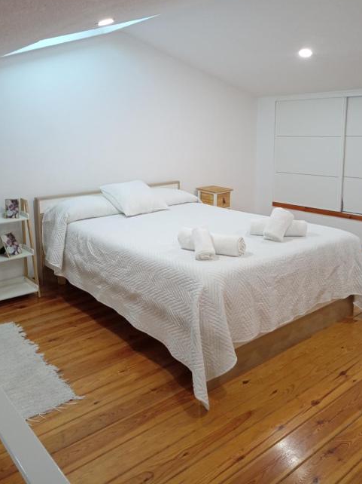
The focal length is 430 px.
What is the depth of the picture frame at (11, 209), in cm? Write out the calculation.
Edge pixels: (11, 198), (11, 218)
Real span ~ 16.4 cm
Apparent span = 218 - 198 = 20 px
Depth = focal length * real span / apparent span = 430 * 16.4 / 20 = 352.6 cm
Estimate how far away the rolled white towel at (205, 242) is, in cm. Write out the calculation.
Edge pixels: (201, 228), (206, 260)
Real span ~ 20.1 cm
Apparent span = sqrt((206 - 201)**2 + (260 - 228)**2) = 32 px
Depth = focal length * real span / apparent span = 430 * 20.1 / 32 = 270.1 cm
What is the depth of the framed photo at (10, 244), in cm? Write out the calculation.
Edge pixels: (10, 232), (10, 257)
Real span ~ 20.8 cm
Apparent span = 257 - 232 = 25 px
Depth = focal length * real span / apparent span = 430 * 20.8 / 25 = 357.8 cm
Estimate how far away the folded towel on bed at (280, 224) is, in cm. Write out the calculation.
Edge pixels: (286, 209), (270, 240)
Real span ~ 24.3 cm
Apparent span = sqrt((286 - 270)**2 + (240 - 209)**2) = 35 px
Depth = focal length * real span / apparent span = 430 * 24.3 / 35 = 298.5 cm
